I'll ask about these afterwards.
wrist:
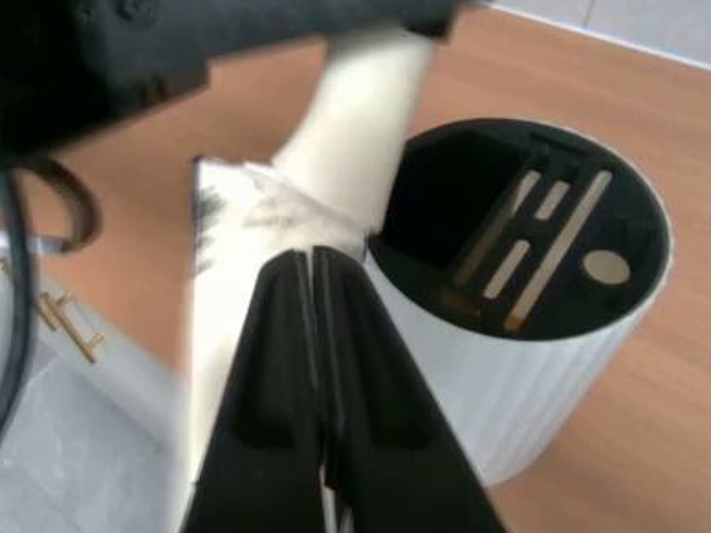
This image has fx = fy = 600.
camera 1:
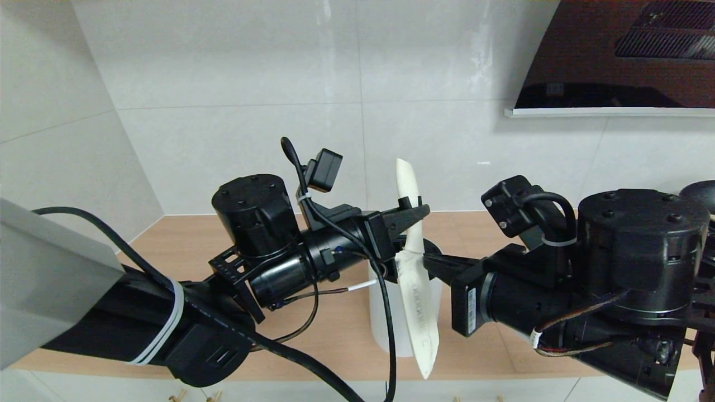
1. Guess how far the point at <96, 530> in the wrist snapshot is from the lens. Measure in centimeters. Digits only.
113.7
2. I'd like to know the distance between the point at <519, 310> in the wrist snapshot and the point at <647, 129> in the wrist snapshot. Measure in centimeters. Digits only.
45.1
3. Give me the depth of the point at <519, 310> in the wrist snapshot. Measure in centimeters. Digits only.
27.8
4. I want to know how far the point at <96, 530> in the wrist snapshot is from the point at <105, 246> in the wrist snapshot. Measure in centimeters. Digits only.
85.7
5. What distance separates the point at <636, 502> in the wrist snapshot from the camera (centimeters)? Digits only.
41.1
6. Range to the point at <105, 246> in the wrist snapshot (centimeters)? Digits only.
55.5
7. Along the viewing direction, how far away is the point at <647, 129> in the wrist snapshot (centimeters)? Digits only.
64.2
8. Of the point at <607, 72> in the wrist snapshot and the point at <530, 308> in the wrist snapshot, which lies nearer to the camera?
point at <530, 308> in the wrist snapshot
